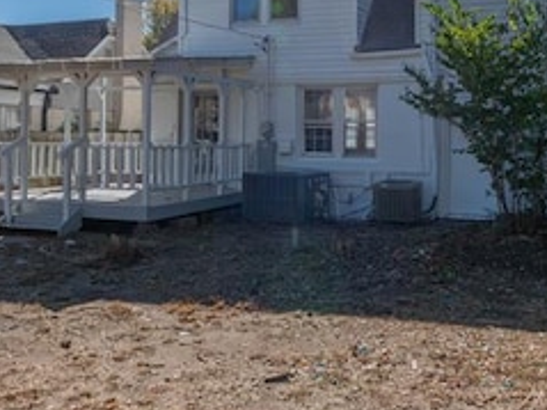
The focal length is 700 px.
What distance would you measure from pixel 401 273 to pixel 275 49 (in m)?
7.37

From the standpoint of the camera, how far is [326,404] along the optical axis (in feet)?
15.2

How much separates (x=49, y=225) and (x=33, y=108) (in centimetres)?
910

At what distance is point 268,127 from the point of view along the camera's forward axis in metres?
14.6

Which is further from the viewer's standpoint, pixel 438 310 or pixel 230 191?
pixel 230 191

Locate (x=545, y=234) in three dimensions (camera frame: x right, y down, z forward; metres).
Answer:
(4.01, 0.40, 10.37)

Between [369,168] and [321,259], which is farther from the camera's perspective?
[369,168]

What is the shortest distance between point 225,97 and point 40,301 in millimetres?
7480

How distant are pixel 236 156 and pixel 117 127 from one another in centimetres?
694

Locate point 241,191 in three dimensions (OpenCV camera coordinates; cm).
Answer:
(-64, -33, 1416)

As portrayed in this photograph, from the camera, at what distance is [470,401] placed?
183 inches

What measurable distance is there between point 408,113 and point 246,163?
11.4ft

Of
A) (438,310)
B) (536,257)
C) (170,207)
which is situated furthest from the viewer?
(170,207)

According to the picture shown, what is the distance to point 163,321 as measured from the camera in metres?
6.81

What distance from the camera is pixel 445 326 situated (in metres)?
6.40

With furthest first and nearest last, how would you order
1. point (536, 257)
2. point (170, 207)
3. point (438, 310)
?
point (170, 207), point (536, 257), point (438, 310)

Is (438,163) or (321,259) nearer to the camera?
(321,259)

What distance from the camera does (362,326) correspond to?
21.2ft

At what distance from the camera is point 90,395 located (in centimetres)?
488

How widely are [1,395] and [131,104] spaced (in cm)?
1527

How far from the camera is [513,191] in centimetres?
1043

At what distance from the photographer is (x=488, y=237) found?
10.4 m

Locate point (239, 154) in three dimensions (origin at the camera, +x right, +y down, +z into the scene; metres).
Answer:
(-0.70, -1.09, 14.53)
